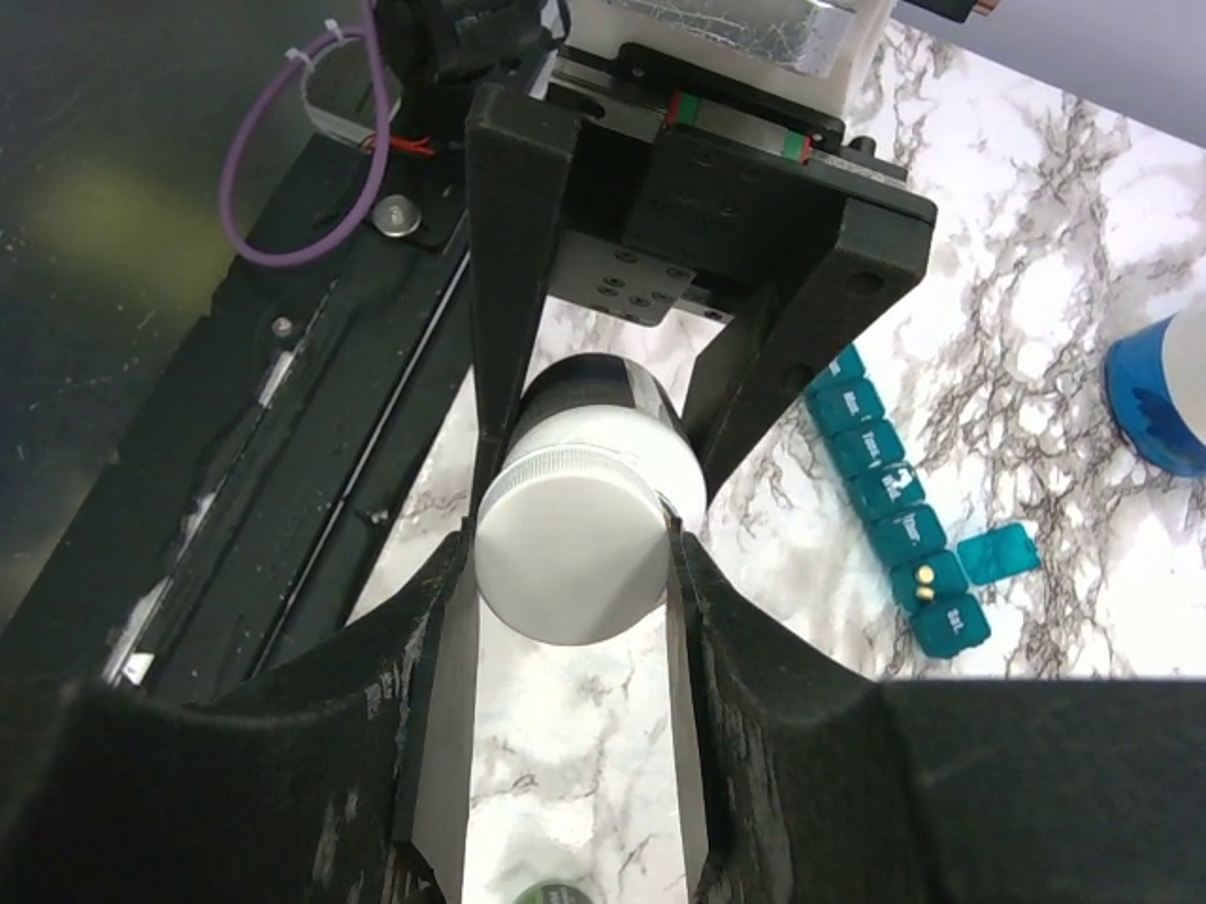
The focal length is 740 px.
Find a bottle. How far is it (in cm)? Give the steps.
Pixel: (1154, 368)
Opposite edges: (1156, 324), (1156, 464)
Size in the image = 464 - 324 = 140 px
Real size ≈ 9.2 cm
Depth = focal length * real size / size in the image = 740 * 9.2 / 140 = 48.6 cm
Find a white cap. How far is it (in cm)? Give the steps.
Pixel: (571, 547)
Opposite edges: (571, 447), (571, 645)
Size in the image = 645 - 447 = 198 px
Real size ≈ 3.9 cm
Depth = focal length * real size / size in the image = 740 * 3.9 / 198 = 14.6 cm
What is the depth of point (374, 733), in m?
0.070
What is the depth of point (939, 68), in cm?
57.8
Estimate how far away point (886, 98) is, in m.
0.562
